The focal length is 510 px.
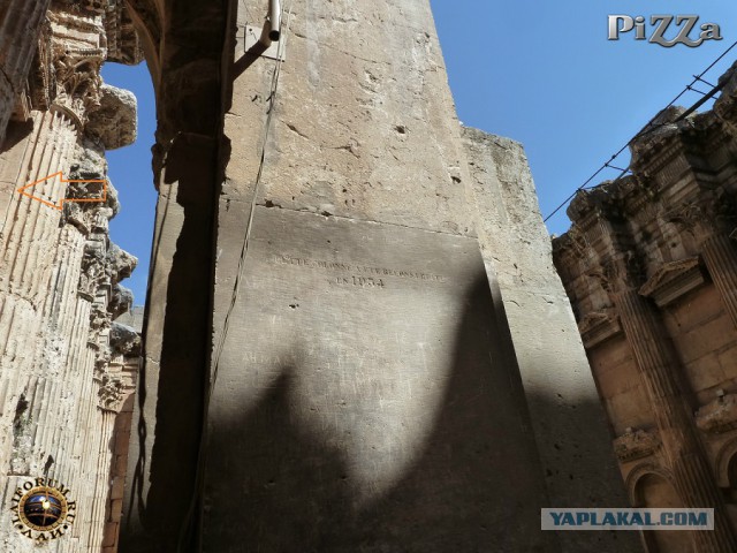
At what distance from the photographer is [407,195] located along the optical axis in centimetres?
277

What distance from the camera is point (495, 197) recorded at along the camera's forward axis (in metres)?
3.26

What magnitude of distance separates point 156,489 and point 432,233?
5.68 feet

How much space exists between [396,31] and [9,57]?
3.61 metres

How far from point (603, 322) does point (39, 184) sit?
14.2 m

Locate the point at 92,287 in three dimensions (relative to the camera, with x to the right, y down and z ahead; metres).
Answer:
(-6.00, 0.24, 11.08)

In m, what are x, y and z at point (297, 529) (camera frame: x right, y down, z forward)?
(-0.25, 0.89, 1.79)

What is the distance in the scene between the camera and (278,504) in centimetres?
180

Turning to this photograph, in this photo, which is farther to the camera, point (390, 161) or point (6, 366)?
point (6, 366)

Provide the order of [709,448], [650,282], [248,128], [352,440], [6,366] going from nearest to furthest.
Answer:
[352,440], [248,128], [6,366], [709,448], [650,282]

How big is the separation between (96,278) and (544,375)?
1113cm

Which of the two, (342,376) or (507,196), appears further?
(507,196)

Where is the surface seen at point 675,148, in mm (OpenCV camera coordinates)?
(8034, -3361, 13328)

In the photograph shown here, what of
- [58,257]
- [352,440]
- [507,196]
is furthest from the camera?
[58,257]

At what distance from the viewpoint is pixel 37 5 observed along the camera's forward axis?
4.80 meters

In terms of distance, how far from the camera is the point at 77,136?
9633 mm

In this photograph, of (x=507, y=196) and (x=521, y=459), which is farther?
(x=507, y=196)

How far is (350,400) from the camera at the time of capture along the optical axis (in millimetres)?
2102

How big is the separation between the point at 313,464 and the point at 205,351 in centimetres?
79

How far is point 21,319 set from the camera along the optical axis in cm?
705

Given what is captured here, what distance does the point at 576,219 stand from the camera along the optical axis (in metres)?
16.3

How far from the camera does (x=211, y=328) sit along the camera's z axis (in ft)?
6.82

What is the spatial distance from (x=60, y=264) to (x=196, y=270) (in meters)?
8.33
